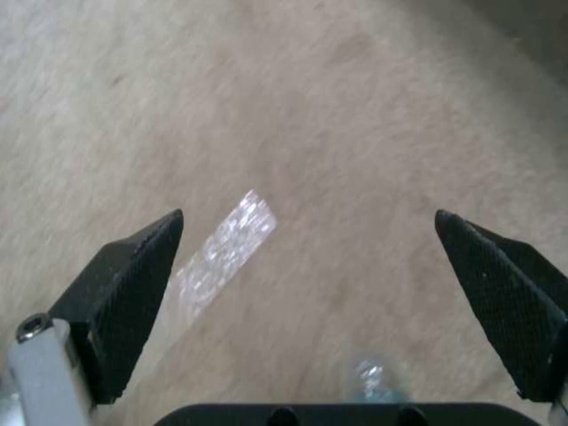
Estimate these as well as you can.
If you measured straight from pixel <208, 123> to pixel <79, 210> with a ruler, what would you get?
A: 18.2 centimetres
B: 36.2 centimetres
A
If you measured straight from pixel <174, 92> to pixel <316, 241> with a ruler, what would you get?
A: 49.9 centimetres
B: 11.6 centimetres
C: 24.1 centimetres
C
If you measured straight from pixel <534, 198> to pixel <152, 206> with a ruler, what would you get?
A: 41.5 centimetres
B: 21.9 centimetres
A
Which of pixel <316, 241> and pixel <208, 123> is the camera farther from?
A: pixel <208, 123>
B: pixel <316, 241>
A
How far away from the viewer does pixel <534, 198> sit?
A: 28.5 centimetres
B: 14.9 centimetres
A
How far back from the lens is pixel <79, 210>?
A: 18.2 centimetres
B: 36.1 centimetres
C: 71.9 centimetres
B
